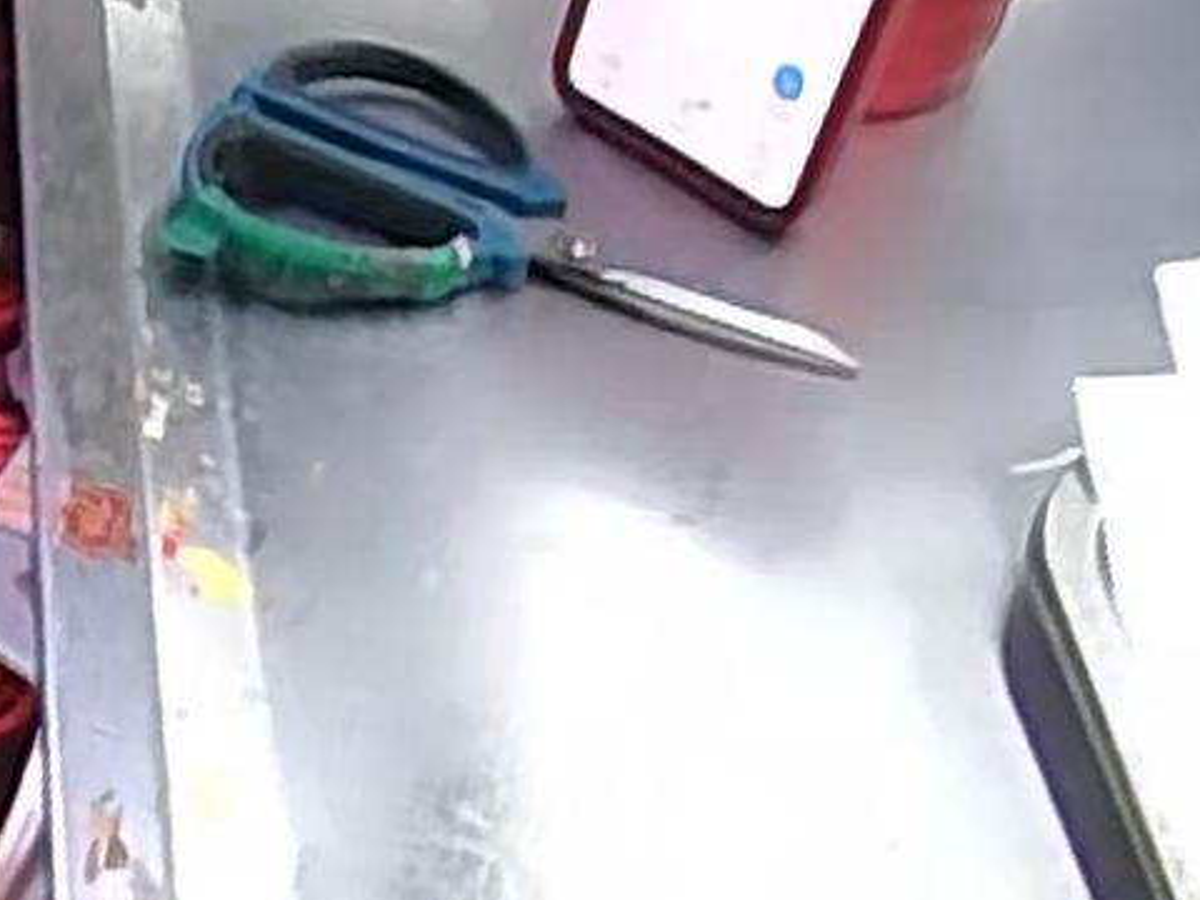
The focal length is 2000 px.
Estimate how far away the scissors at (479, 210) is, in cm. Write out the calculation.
Edge pixels: (164, 271), (850, 355)
Actual size across the line of sight ≈ 16.7 cm
Apparent size = sqrt((850 - 164)^2 + (355 - 271)^2) = 691 px
Depth = focal length * actual size / apparent size = 2000 * 16.7 / 691 = 48.3 cm
